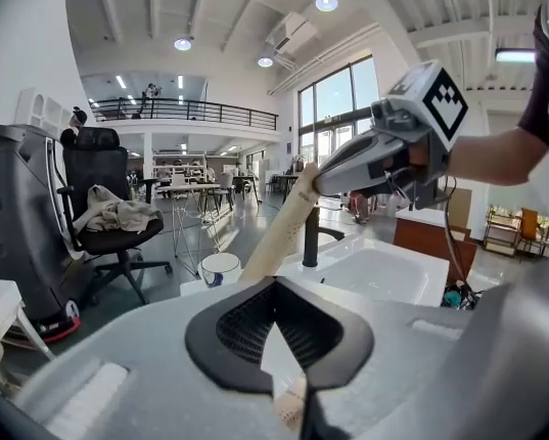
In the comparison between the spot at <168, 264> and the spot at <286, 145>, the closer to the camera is the spot at <168, 264>.
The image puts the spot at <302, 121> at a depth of 532 centimetres.
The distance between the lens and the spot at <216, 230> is 206 centimetres.
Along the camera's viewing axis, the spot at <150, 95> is 352 centimetres out.
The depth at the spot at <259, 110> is 539 centimetres.
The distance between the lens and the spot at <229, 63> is 404 centimetres.
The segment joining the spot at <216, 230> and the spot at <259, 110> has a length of 572 centimetres.
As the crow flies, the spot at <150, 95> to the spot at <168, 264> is 629 centimetres.
